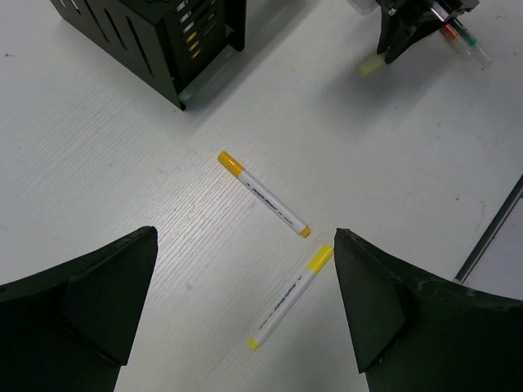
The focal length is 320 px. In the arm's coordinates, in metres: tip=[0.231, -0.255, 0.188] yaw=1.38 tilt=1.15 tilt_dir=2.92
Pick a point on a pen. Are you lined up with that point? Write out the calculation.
Pen: at (274, 204)
Spot straight below the gripper: (237, 262)
Offset right in the picture ≈ 0.037 m
Offset up in the picture ≈ 0.059 m
Picture right, in the arm's axes = (cos(yaw), sin(yaw)) = (cos(1.38), sin(1.38)) = (0.190, 0.982)
Picture up, in the arm's axes = (-sin(yaw), cos(yaw)) = (-0.982, 0.190)
Move = offset right × picture right + offset up × picture up = 0.037 × (0.190, 0.982) + 0.059 × (-0.982, 0.190) = (-0.051, 0.048) m
New position = tip + move = (0.231, -0.255) + (-0.051, 0.048) = (0.180, -0.207) m
Length of the move = √((-0.051)² + 0.048²) = 0.070 m
Lined up (within 0.02 m)? 0.070 ≥ 0.02, so no
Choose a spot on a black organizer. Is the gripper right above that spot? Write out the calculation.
Black organizer: at (166, 40)
Spot straight below the gripper: (237, 262)
Offset right in the picture ≈ -0.065 m
Offset up in the picture ≈ 0.171 m
Picture right, in the arm's axes = (cos(yaw), sin(yaw)) = (cos(1.38), sin(1.38)) = (0.190, 0.982)
Picture up, in the arm's axes = (-sin(yaw), cos(yaw)) = (-0.982, 0.190)
Move = offset right × picture right + offset up × picture up = -0.065 × (0.190, 0.982) + 0.171 × (-0.982, 0.190) = (-0.180, -0.031) m
New position = tip + move = (0.231, -0.255) + (-0.180, -0.031) = (0.051, -0.286) m
Length of the move = √((-0.180)² + (-0.031)²) = 0.183 m
Lined up (within 0.02 m)? 0.183 ≥ 0.02, so no
